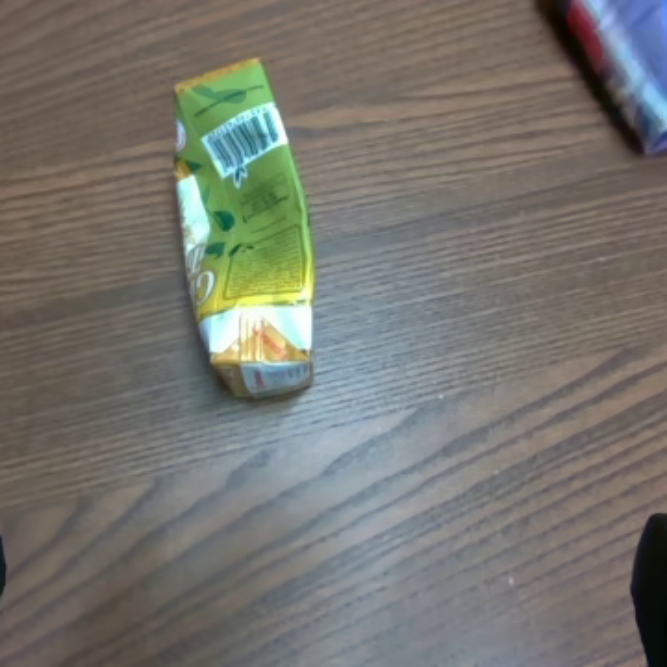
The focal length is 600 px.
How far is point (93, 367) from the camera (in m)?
0.272
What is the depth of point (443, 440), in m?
0.271
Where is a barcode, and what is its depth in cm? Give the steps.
Pixel: (251, 136)
Edges: (213, 164), (281, 122)
Apparent size = sqrt((281 - 213)**2 + (164 - 122)**2) = 80 px
True size ~ 3.2 cm
Depth = focal length * true size / apparent size = 600 * 3.2 / 80 = 24.0 cm
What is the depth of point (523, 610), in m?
0.252
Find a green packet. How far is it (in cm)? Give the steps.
Pixel: (241, 197)
Edges: (224, 69), (267, 396)
Apparent size = sqrt((267 - 224)**2 + (396 - 69)**2) = 330 px
True size ~ 13.5 cm
Depth = focal length * true size / apparent size = 600 * 13.5 / 330 = 24.5 cm
